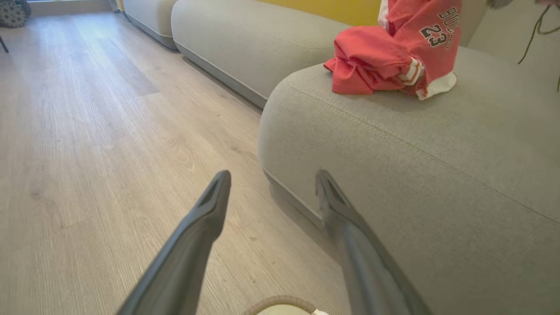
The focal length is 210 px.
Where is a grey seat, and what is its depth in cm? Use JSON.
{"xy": [415, 145], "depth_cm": 29.4}
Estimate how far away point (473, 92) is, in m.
0.386
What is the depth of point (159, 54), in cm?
145.3
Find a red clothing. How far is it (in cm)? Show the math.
Pixel: (371, 66)
Edge pixels: (334, 46), (457, 50)
Size in pixels = sqrt((457 - 334)**2 + (50 - 46)**2) = 123 px
Actual size ~ 19.0 cm
Depth = focal length * actual size / size in pixels = 210 * 19.0 / 123 = 32.4 cm
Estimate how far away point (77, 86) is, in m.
1.010
